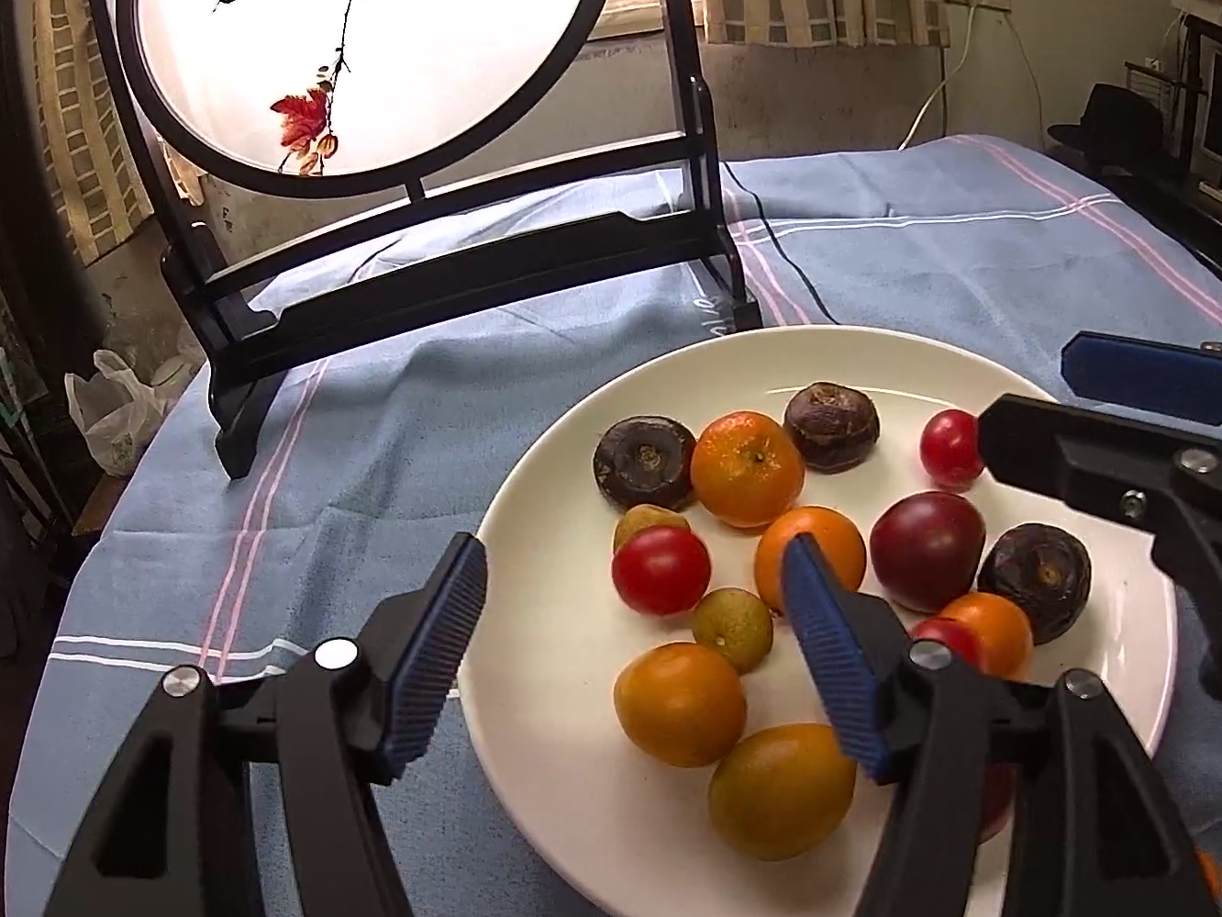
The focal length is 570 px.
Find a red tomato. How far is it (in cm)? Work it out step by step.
Position in the image: (663, 567)
Edge pixels: (612, 570), (710, 570)
Apparent size = 710 - 612 = 98 px
True size ≈ 3.2 cm
Distance from the camera = focal length × true size / apparent size = 570 × 3.2 / 98 = 18.6 cm
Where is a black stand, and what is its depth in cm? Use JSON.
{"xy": [250, 348], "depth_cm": 33.1}
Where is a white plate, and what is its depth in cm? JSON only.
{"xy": [617, 820], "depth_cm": 12.8}
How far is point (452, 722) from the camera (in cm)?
17.2
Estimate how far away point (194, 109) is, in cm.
21.8
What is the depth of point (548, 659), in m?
0.175
